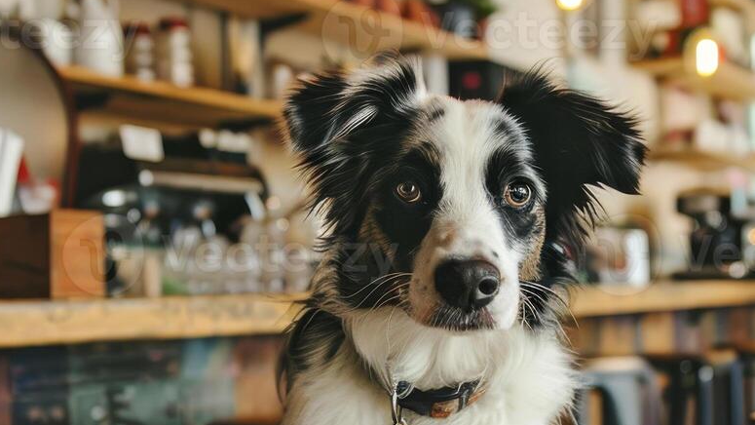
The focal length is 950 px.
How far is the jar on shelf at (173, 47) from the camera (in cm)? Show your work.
Edges: (173, 17), (177, 86)
Actual size: about 25.0 cm
Apparent size = sqrt((177 - 173)^2 + (86 - 17)^2) = 69 px
Distance = focal length * actual size / apparent size = 950 * 25.0 / 69 = 344.2 cm
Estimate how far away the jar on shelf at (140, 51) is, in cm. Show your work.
Edges: (138, 22), (141, 80)
Actual size: about 20.2 cm
Apparent size = sqrt((141 - 138)^2 + (80 - 22)^2) = 58 px
Distance = focal length * actual size / apparent size = 950 * 20.2 / 58 = 330.9 cm
